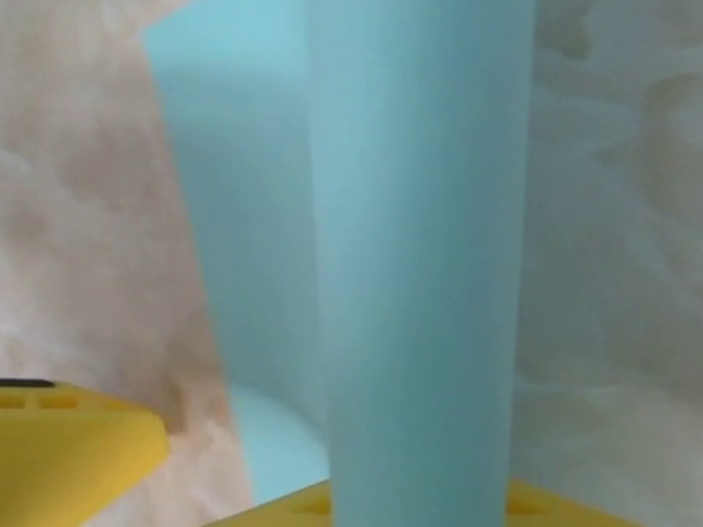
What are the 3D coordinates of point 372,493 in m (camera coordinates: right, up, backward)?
(0.002, -0.018, -0.052)

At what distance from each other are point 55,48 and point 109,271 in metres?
0.071

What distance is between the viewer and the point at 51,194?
0.720 feet

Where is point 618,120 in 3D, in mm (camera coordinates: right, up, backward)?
(46, 24, -106)

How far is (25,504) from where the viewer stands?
167 millimetres

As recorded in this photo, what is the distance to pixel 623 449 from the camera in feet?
0.374

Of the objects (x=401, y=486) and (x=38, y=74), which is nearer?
(x=401, y=486)

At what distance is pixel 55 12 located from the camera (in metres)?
0.203

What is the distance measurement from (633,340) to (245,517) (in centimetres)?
7.2

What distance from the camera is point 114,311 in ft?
0.682

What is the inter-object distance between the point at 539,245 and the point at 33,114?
0.176 m

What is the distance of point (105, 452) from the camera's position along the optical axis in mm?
171

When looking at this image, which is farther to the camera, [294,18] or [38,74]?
[38,74]

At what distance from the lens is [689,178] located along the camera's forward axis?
0.330ft

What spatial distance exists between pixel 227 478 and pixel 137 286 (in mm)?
62

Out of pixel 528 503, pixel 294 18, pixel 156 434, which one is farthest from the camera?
pixel 156 434

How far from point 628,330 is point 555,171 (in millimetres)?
31

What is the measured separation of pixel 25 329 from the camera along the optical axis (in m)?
0.244

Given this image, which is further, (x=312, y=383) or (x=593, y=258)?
(x=312, y=383)

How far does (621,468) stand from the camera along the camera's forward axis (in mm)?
115

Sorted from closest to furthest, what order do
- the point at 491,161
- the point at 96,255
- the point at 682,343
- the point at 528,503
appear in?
the point at 491,161, the point at 528,503, the point at 682,343, the point at 96,255

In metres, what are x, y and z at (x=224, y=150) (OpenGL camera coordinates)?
(-0.032, 0.029, -0.167)

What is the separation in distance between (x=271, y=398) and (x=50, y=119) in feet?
0.388
